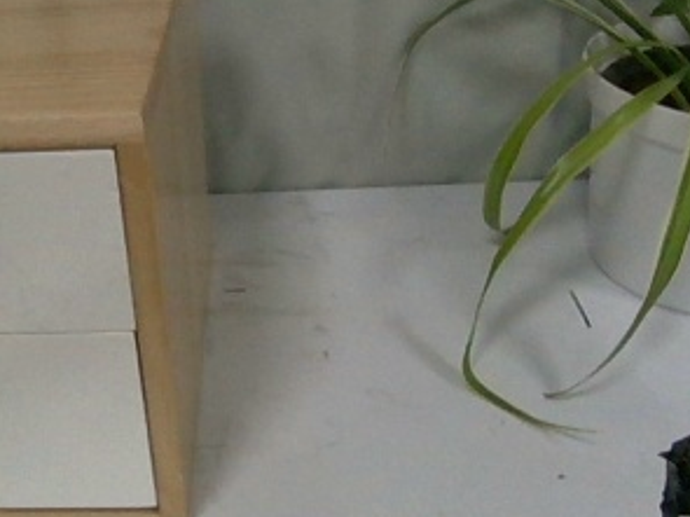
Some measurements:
1. How far is point 50,94 from where the picture was taken?
12.7 inches
2. From where this photo was taken, how far away is point 286,113?
26.0 inches
3. Which is further into the scene, the drawer at 45,207 or point 242,92?
point 242,92
